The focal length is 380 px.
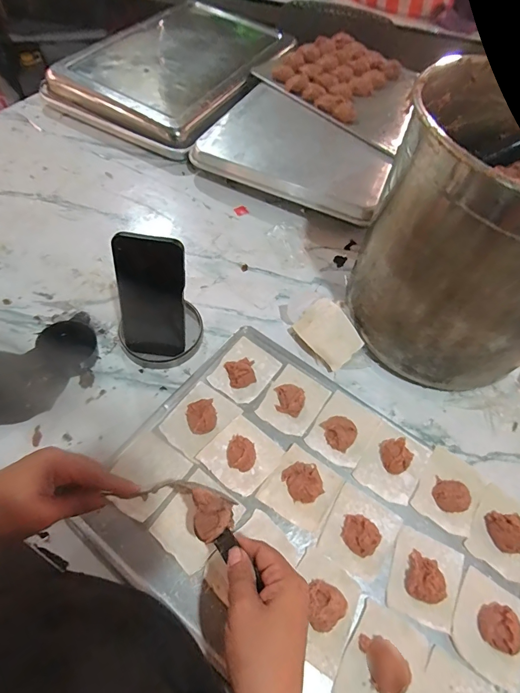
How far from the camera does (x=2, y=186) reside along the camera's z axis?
0.70m

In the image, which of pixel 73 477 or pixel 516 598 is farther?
pixel 516 598

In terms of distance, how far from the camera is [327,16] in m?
1.11

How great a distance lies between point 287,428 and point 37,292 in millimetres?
426

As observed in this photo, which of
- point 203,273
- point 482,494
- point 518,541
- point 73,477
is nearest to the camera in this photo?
point 73,477

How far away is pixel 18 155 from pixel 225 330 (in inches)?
23.06

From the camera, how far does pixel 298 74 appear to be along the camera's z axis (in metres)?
0.88

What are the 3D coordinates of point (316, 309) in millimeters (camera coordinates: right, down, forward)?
(84, -56, 561)

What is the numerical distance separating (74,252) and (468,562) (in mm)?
700

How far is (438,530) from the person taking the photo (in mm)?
433

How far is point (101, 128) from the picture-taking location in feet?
2.66

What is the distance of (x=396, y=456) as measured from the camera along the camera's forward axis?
1.496 ft

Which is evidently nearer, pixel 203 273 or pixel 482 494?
pixel 482 494

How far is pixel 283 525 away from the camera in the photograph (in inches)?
16.55

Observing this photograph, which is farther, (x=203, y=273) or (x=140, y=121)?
(x=140, y=121)

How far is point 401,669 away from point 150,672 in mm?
250

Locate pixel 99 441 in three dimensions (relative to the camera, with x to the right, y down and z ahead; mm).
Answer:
(-195, 115, 455)

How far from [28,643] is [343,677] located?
11.55 inches

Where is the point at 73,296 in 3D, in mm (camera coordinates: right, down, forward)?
(-284, -76, 571)

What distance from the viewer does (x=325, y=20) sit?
44.09 inches

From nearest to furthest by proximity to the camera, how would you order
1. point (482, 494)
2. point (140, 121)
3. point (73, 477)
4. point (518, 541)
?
point (73, 477)
point (518, 541)
point (482, 494)
point (140, 121)

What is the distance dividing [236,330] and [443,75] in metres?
0.40

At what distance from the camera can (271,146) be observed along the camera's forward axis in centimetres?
75.9
